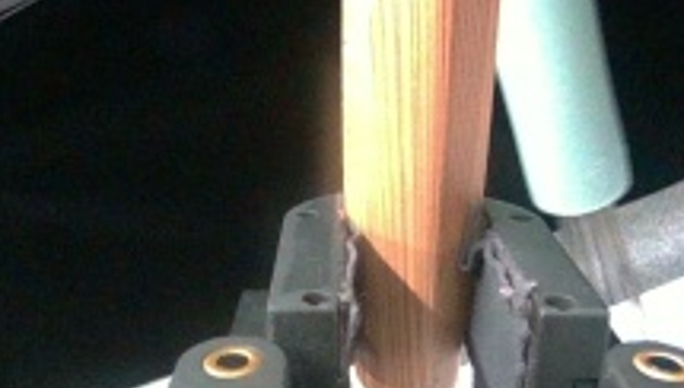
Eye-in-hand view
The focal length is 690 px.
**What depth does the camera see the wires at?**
wires not visible

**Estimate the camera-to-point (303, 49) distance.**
110.4 centimetres

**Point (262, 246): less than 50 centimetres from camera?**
no

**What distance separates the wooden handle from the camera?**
9.1 centimetres

